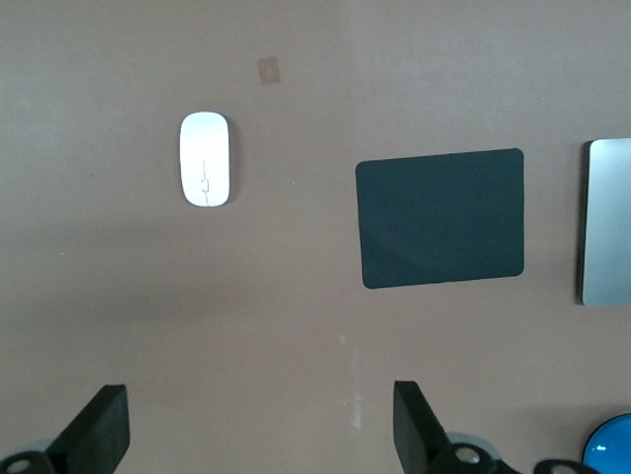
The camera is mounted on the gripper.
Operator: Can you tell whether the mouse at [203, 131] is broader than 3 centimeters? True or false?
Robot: True.
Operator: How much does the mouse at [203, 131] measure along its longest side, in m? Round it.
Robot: 0.11 meters.
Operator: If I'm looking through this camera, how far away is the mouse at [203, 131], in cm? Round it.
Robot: 53 centimeters.
